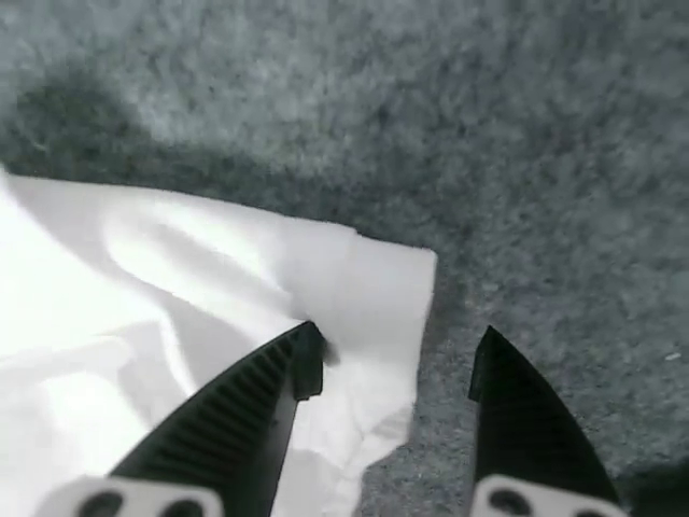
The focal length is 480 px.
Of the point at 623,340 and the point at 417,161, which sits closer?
the point at 417,161

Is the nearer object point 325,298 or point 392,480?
point 325,298

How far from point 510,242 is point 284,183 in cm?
5.5

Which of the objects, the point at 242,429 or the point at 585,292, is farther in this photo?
the point at 585,292

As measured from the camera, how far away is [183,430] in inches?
3.50

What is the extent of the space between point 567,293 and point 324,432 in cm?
8.3

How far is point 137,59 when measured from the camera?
102 millimetres

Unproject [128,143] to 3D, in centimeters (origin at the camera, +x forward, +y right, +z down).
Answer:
(11.1, -5.2, -2.6)

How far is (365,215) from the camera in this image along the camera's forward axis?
11.5 centimetres

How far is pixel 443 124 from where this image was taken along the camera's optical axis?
104mm

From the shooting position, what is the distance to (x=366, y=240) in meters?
0.12

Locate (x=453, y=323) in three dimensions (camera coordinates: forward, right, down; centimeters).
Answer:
(12.9, 2.6, 1.7)

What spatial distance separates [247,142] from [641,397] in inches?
5.02

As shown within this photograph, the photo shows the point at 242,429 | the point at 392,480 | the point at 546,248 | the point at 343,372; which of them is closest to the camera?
the point at 242,429

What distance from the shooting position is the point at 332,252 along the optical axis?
0.392 ft

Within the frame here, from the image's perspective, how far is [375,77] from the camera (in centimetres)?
10.0

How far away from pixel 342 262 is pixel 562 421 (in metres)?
0.06

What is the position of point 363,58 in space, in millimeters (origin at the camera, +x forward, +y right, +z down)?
(98, 2, -41)

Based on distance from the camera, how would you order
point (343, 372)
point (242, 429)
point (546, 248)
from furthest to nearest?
point (343, 372), point (546, 248), point (242, 429)

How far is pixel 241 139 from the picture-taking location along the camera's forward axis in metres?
0.11

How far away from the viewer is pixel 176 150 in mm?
111

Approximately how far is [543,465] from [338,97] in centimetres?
7.9

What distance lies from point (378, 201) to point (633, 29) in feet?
0.20
